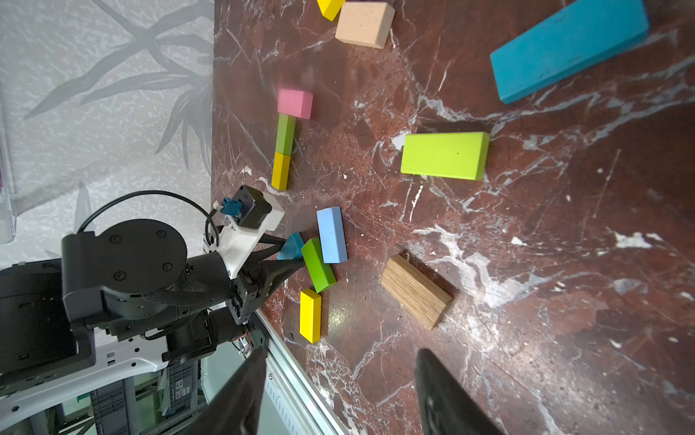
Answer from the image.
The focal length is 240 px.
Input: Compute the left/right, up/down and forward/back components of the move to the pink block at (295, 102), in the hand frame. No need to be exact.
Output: Left 60 mm, then up 72 mm, then forward 280 mm
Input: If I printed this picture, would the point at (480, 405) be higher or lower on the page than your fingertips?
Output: Lower
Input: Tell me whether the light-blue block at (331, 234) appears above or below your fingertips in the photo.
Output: Above
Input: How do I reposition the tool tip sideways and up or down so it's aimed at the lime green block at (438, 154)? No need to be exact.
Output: Right 73 mm, then up 45 mm
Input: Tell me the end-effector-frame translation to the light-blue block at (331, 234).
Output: Left 11 mm, then down 54 mm, then forward 183 mm
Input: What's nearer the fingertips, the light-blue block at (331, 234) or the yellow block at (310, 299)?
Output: The light-blue block
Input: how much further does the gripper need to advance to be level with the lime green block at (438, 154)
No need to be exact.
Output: ~125 mm
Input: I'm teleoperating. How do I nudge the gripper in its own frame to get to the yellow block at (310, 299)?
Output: Left 42 mm, then down 148 mm, then forward 184 mm
